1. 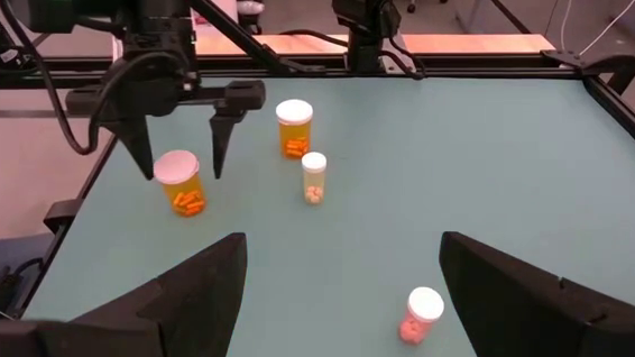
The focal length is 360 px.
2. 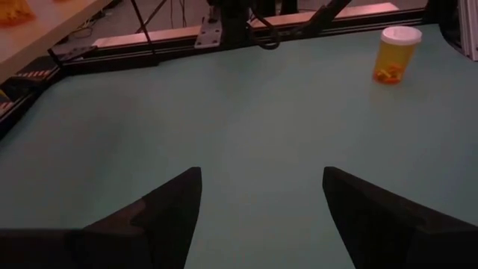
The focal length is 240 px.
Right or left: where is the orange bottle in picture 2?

right

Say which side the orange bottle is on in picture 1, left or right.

left

